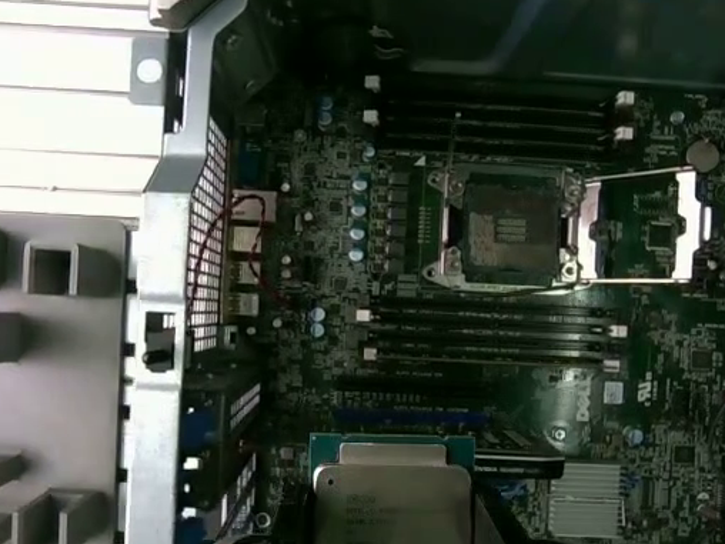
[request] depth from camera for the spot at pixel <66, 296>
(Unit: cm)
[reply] 35 centimeters
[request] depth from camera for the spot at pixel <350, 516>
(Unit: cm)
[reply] 15 centimeters
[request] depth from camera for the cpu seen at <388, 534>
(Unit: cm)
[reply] 15 centimeters
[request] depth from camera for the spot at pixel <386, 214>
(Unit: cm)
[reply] 34 centimeters
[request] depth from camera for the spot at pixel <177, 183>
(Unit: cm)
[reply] 19 centimeters
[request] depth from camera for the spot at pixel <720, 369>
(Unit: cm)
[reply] 34 centimeters
